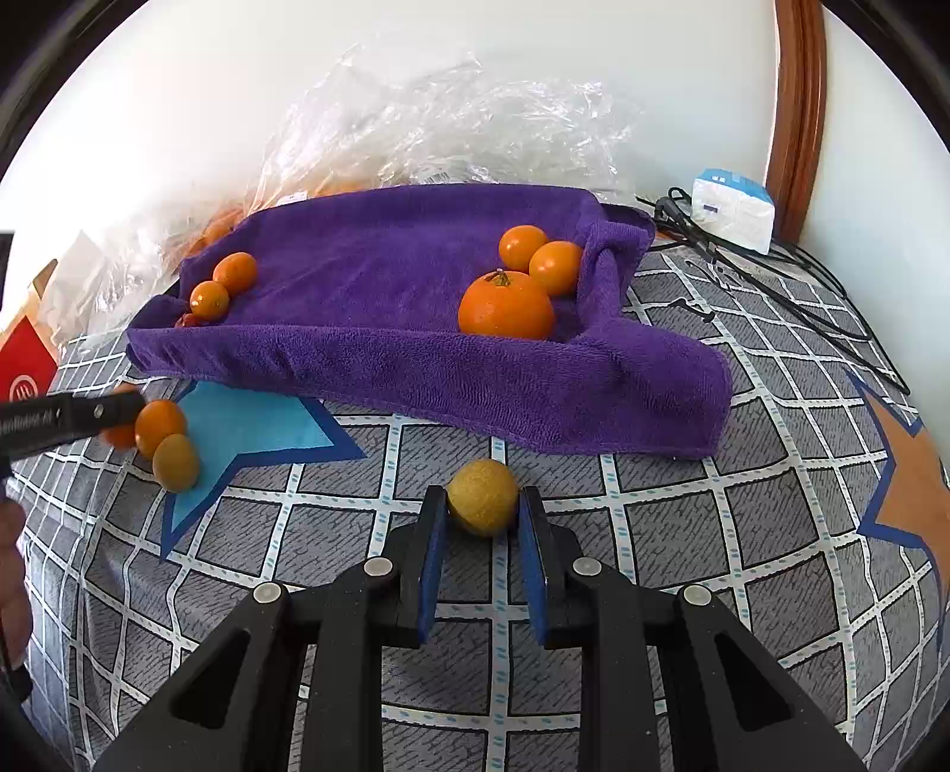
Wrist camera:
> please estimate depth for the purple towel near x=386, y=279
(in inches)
Approx. 8.7 in
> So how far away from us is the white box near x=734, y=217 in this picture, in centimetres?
Approx. 25.4 cm
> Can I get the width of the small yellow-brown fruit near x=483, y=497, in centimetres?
Approx. 2.3 cm
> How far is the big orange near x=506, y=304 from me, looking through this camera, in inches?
Approx. 5.7 in
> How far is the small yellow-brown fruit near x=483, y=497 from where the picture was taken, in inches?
Approx. 4.2 in
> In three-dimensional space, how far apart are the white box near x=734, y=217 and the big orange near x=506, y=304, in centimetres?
Approx. 29.1 cm
